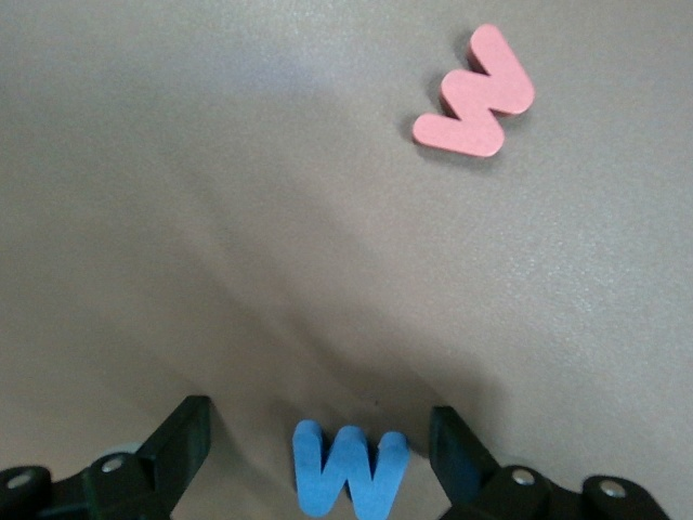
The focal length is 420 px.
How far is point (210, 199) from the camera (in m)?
0.131
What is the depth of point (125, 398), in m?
0.144
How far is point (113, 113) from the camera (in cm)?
12.8
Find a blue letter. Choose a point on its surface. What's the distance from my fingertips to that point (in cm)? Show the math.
Where the fingertips would meet: pixel (323, 423), depth ≈ 16.4 cm
Blue letter: pixel (321, 476), depth ≈ 13.8 cm
Ahead = object depth − fingertip depth = 13.8 − 16.4 = -2.6 cm
Right of the fingertips ≈ 0.1 cm
Down from the fingertips ≈ 0.7 cm
Total distance = √(ahead² + right² + down²) = √((-2.6)² + 0.1² + 0.7²) = 2.7 cm
